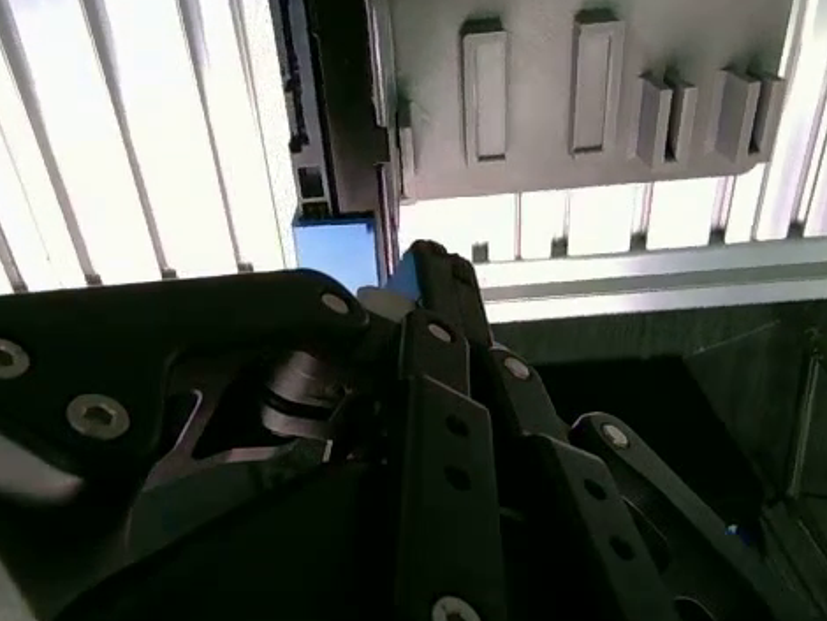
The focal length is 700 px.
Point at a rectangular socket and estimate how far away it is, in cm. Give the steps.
Position in the image: (600, 34)
Endpoints: (594, 152), (599, 12)
Size in the image = √((599 - 594)² + (152 - 12)²) = 140 px
Real size ≈ 5.7 cm
Depth = focal length × real size / size in the image = 700 × 5.7 / 140 = 28.5 cm
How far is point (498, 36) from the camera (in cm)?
27.9
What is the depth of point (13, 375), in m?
0.074
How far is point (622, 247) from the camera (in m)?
0.349
